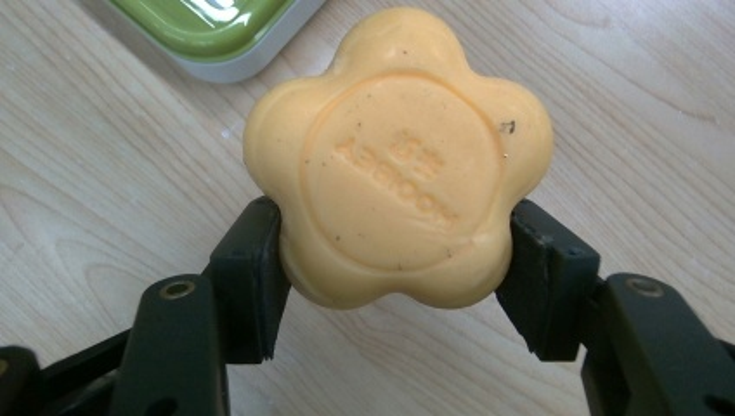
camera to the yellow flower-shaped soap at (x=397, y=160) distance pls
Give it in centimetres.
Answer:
6.7 cm.
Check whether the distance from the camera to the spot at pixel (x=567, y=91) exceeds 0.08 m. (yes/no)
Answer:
Yes.
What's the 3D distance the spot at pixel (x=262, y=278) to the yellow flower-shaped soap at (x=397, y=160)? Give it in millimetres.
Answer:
32 mm.
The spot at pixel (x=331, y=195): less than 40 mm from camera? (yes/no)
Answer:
No.
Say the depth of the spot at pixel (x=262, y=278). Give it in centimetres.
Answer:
6.7 cm.
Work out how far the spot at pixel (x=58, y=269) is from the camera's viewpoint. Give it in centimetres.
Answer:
14.4 cm.
